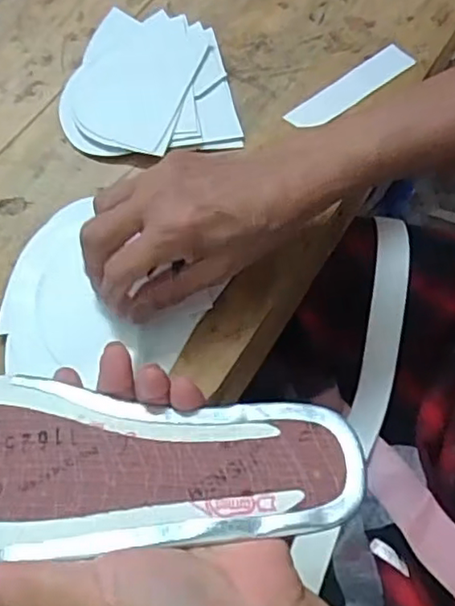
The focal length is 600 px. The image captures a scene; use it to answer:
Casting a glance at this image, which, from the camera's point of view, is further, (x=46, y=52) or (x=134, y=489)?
(x=46, y=52)

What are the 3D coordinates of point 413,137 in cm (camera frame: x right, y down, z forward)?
(10.7, -9.6, 34.2)

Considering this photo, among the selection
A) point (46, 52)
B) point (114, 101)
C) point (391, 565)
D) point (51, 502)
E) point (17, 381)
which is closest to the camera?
point (51, 502)

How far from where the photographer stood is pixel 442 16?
0.48 metres

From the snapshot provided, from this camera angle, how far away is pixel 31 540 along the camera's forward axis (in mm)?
265

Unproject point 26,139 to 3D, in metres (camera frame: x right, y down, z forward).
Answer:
(-0.155, -0.126, 0.448)

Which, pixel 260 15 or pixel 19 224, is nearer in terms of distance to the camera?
pixel 19 224

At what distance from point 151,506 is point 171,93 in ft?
0.99

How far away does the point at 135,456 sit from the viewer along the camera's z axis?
11.19 inches

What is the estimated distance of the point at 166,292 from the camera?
348mm

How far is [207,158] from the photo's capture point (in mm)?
355

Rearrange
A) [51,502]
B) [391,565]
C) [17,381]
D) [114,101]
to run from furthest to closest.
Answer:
[114,101] → [391,565] → [17,381] → [51,502]

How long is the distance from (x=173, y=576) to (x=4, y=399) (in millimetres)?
116

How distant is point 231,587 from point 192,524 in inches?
1.26

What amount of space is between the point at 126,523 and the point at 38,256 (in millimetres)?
197

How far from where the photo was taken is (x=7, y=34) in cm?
49.5

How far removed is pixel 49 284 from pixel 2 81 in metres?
0.20

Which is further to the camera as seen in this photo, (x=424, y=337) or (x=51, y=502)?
(x=424, y=337)

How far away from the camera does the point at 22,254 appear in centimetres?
40.3

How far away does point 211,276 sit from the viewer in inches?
13.64

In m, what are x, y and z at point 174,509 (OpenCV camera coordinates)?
(-0.024, 0.090, 0.277)

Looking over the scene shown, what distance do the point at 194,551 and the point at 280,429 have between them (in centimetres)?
6.7

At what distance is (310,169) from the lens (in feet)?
1.12
